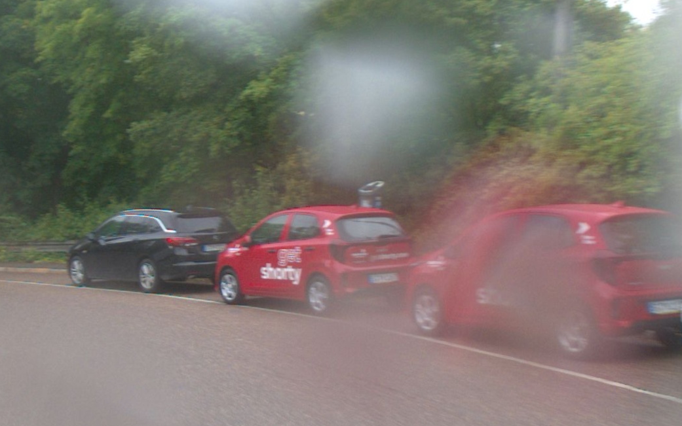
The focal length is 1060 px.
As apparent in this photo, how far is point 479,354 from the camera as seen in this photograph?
1113cm

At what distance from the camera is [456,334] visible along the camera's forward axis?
1261cm

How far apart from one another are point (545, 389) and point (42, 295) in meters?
12.3

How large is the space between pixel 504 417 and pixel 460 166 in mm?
11699

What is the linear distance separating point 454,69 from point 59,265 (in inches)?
483

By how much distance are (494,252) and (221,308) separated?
5.52 metres

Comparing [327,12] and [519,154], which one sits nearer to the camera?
[519,154]

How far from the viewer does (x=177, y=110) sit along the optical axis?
25.9 m

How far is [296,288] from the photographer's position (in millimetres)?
15403

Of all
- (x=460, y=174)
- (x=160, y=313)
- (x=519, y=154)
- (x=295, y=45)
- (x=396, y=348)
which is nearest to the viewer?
(x=396, y=348)

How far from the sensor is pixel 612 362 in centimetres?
1040

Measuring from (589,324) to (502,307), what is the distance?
49.8 inches

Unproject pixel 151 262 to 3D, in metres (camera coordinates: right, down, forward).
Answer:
(-3.48, 0.86, 19.20)

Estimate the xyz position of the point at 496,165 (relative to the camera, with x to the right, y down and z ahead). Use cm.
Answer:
(271, -78, 1869)

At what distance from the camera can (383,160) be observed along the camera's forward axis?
21.5 meters

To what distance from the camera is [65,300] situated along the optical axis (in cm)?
1810

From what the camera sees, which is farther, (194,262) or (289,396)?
(194,262)

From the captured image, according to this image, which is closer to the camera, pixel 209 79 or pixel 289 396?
pixel 289 396

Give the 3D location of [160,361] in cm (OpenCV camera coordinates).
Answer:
(-189, 148, 1095)

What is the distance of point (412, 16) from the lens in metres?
19.1

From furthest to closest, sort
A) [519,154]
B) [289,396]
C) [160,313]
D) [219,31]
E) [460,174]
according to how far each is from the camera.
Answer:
[219,31], [460,174], [519,154], [160,313], [289,396]

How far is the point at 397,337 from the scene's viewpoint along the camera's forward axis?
12.5 m

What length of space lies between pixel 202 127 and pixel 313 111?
2.67m
